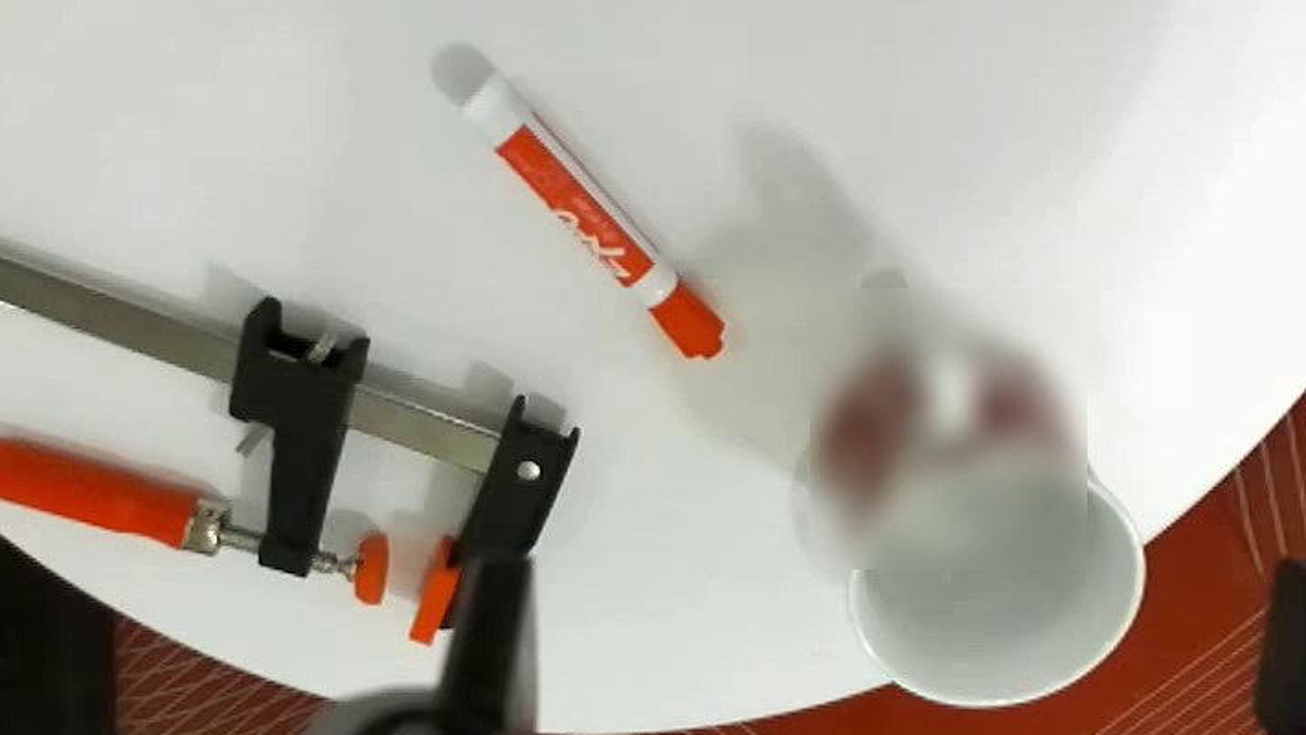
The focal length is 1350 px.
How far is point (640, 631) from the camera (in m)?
0.55
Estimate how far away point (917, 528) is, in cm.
44.7
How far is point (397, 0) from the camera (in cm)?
42.6
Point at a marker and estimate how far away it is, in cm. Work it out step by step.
Location: (495, 107)
Opposite edges: (476, 88), (714, 353)
Size in the image = √((714 - 476)² + (353 - 88)²) = 356 px
Actual size ≈ 12.1 cm
Depth = focal length × actual size / size in the image = 1350 × 12.1 / 356 = 45.9 cm
